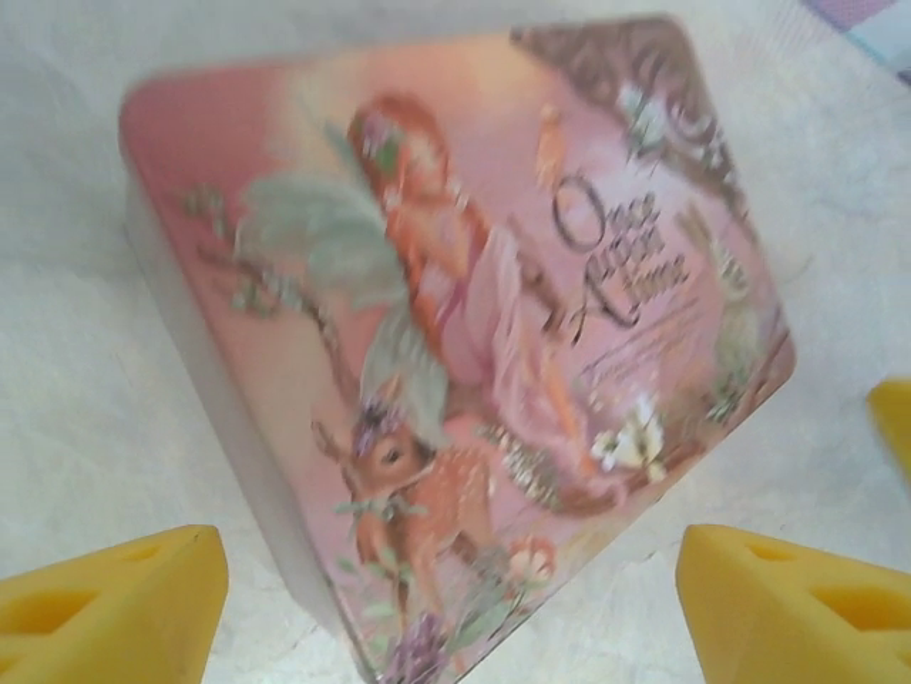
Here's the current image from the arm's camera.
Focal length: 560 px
- How far does the arm still need to advance before the fingertips are even with the pink pictured tin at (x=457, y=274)? Give it in mm. Tell me briefly.
- Around 95 mm forward.
- how to center the jaws on the pink pictured tin? left or right, up or down, how much
Give it in mm. Use a full sentence.
- 3 mm to the right and 16 mm up should do it.
